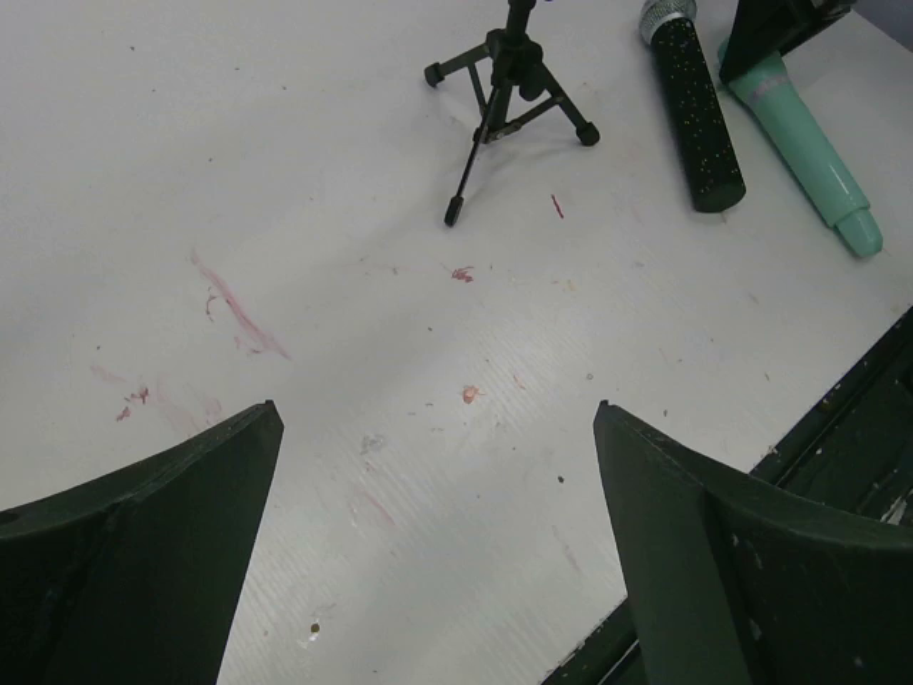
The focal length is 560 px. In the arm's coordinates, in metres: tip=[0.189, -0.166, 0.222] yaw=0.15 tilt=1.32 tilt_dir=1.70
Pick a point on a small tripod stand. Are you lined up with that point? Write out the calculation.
Small tripod stand: pixel (518, 67)
Going straight down, the gripper lands at: (415, 529)
Gap right in the image ≈ 0.057 m
Gap up in the image ≈ 0.291 m
Image right, in the arm's axes = (cos(yaw), sin(yaw)) = (cos(0.15), sin(0.15)) = (0.989, 0.149)
Image up, in the arm's axes = (-sin(yaw), cos(yaw)) = (-0.149, 0.989)
Move = gap right × image right + gap up × image up = 0.057 × (0.989, 0.149) + 0.291 × (-0.149, 0.989) = (0.013, 0.296) m
New position = tip + move = (0.189, -0.166) + (0.013, 0.296) = (0.202, 0.130) m
Length of the move = √(0.013² + 0.296²) = 0.296 m
Lined up (within 0.02 m)? 0.296 ≥ 0.02, so no
